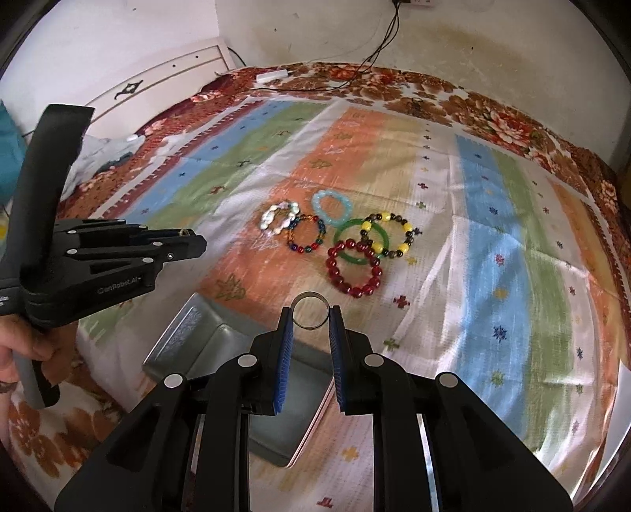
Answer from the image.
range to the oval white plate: Oval white plate not found
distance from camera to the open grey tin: 22.2 cm
